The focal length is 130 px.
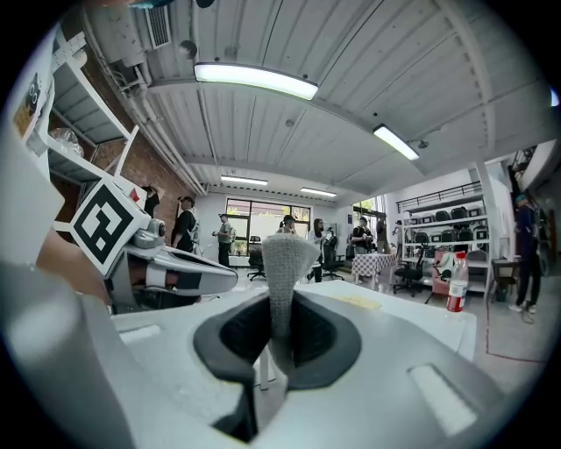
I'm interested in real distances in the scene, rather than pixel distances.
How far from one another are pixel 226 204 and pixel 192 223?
109.90 inches

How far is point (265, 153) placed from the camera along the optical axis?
2664 millimetres

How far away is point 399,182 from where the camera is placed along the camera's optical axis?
298.4 cm

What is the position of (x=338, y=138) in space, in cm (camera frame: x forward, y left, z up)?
(204.4, -103.7, 151.7)

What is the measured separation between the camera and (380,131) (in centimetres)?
135.4

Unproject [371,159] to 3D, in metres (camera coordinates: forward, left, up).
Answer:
(2.433, -1.990, 1.415)

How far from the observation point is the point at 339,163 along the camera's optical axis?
2811mm

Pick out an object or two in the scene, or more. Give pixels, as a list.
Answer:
- book (355, 302)

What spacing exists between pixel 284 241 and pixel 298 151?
289.2 cm

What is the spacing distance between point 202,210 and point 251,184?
1938 mm

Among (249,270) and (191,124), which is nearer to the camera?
(191,124)

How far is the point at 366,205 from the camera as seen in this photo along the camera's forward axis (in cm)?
572.5

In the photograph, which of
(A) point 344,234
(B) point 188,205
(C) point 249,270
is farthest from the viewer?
(A) point 344,234

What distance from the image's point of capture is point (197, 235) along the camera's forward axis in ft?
6.756

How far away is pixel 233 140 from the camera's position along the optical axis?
7.323 feet

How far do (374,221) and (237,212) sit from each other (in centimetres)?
639.9

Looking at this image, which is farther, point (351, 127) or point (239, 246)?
point (239, 246)

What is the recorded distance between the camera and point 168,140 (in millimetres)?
1538
